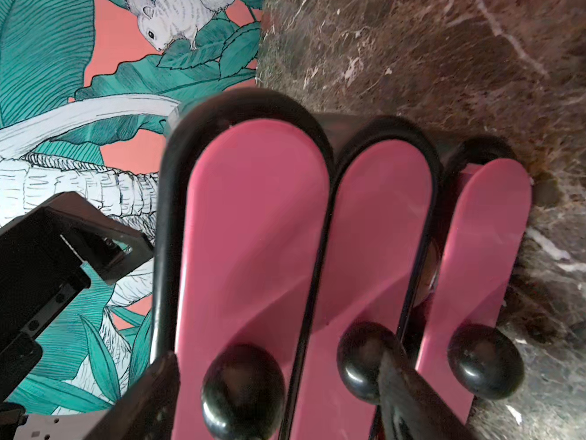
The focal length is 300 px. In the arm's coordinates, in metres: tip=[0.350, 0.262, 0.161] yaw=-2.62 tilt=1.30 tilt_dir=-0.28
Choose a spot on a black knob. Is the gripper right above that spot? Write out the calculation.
Black knob: pixel (242, 395)
Spot straight below the gripper: (511, 346)
Offset right in the picture ≈ -0.013 m
Offset up in the picture ≈ -0.010 m
Picture right, in the arm's axes = (cos(yaw), sin(yaw)) = (cos(-2.62), sin(-2.62)) = (-0.867, -0.498)
Picture up, in the arm's axes = (-sin(yaw), cos(yaw)) = (0.498, -0.867)
Move = offset right × picture right + offset up × picture up = -0.013 × (-0.867, -0.498) + (-0.010) × (0.498, -0.867) = (0.006, 0.015) m
New position = tip + move = (0.350, 0.262) + (0.006, 0.015) = (0.356, 0.277) m
Length of the move = √(0.006² + 0.015²) = 0.016 m
Lined up (within 0.02 m)? 0.016 < 0.02, so yes
